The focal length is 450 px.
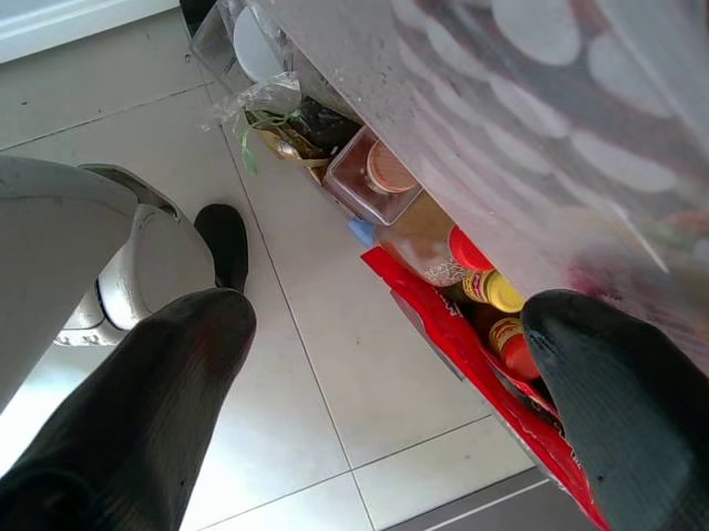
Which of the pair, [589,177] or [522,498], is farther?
[522,498]

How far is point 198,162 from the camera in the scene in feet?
2.128

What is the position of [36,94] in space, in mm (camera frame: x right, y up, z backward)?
(-427, 222, -599)

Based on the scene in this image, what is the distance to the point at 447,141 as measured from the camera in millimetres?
104

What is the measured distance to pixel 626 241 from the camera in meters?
0.076

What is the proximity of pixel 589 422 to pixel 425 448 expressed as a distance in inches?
26.52

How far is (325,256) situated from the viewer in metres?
0.666

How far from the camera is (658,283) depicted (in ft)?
0.257

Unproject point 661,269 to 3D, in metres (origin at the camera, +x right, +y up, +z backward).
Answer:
(0.053, -0.002, -0.077)

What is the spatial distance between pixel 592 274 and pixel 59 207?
0.210 metres

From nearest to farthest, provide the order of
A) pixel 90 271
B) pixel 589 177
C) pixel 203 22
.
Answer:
pixel 589 177 < pixel 90 271 < pixel 203 22

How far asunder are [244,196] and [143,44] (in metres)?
0.236

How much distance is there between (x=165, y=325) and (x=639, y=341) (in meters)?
0.076

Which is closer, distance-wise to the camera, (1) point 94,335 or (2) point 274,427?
(1) point 94,335

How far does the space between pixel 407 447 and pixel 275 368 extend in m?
0.237

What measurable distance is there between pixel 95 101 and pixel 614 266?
2.261 ft

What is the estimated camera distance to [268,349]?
0.672 meters

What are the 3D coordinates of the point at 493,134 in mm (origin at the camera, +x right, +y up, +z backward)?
(26, 23, -83)

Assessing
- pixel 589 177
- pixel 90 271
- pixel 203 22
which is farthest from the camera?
pixel 203 22

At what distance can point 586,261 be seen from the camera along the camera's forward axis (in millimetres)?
94

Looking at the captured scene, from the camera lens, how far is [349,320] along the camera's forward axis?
0.673 m

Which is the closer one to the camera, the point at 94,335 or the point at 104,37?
the point at 94,335

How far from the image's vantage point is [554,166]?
0.248ft
